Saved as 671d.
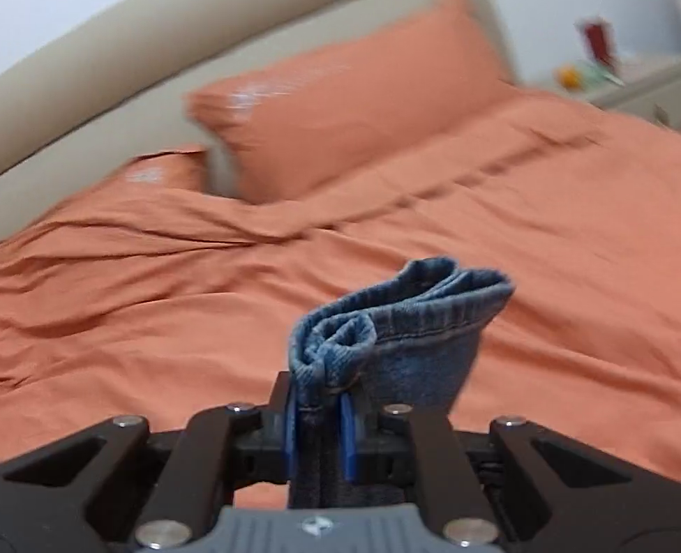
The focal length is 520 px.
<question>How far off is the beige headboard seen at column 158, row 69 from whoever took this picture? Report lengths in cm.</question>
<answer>~107.1 cm.</answer>
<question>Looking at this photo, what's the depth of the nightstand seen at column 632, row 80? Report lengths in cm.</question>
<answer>~106.9 cm.</answer>
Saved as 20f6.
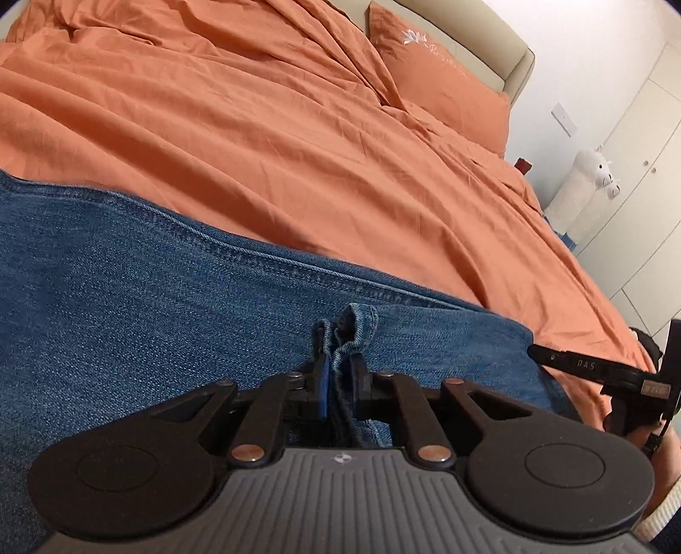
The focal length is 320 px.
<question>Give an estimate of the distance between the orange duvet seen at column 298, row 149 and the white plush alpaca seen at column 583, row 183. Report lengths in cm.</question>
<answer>~161.8 cm.</answer>
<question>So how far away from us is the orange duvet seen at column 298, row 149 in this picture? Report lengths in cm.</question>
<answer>~26.7 cm.</answer>
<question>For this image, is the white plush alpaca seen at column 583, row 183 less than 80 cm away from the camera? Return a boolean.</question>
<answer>False</answer>
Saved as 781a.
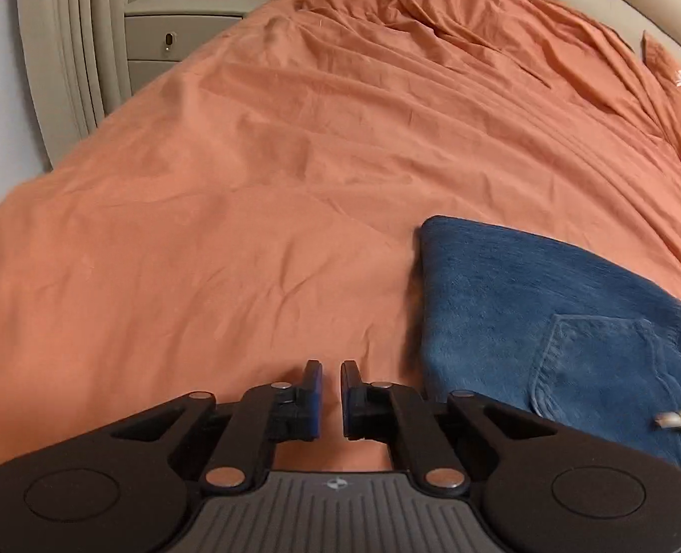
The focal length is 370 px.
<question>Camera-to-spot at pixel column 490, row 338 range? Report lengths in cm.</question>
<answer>~17.8 cm.</answer>
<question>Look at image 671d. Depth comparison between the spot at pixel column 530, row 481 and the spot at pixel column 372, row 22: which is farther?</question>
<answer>The spot at pixel column 372, row 22.</answer>
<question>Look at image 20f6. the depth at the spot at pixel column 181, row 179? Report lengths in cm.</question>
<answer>~18.1 cm.</answer>
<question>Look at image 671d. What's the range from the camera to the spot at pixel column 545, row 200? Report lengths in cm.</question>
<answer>~63.6 cm.</answer>
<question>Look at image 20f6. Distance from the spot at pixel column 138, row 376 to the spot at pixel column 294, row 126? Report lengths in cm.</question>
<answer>~29.5 cm.</answer>
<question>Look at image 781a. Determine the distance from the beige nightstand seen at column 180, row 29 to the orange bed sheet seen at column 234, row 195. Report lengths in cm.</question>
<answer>~84.0 cm.</answer>
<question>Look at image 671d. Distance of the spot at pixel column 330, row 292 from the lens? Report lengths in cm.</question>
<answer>~64.6 cm.</answer>
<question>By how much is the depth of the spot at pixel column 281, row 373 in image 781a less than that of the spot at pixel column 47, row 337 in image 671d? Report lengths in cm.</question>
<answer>68.5 cm.</answer>
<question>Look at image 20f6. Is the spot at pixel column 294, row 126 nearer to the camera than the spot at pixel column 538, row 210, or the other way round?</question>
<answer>The spot at pixel column 294, row 126.</answer>
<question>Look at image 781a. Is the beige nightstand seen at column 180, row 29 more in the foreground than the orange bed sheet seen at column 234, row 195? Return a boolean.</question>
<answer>False</answer>
